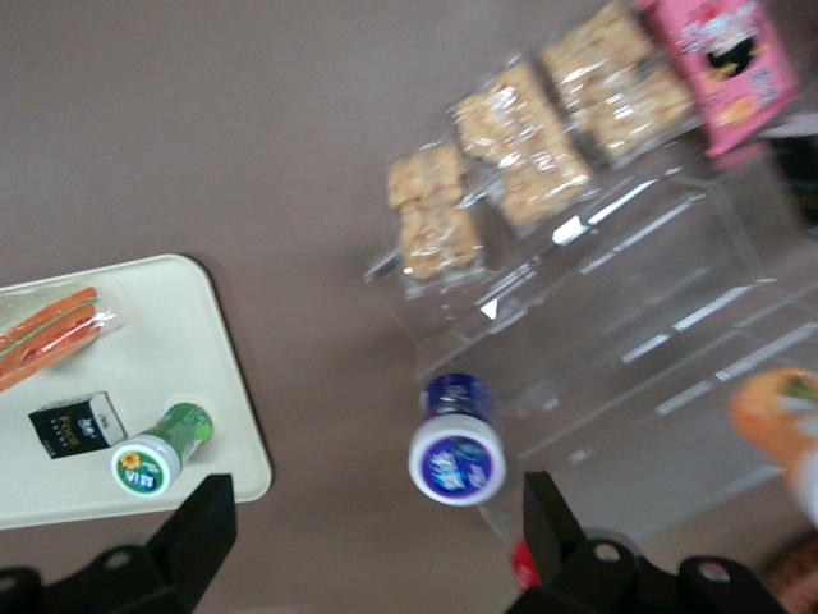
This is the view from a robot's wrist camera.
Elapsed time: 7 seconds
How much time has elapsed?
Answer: 7 seconds
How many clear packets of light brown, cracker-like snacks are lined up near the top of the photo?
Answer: There are three packets of the light brown snacks.
Okay so which is closer to the fingers, the tray at pixel [192, 326] or the blue bottle at pixel [456, 452]?
Answer: The blue bottle
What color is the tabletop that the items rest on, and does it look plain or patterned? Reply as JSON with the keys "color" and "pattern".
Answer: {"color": "grayish brown", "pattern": "plain"}
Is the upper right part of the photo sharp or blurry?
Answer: The upper right part of the photo is blurry.
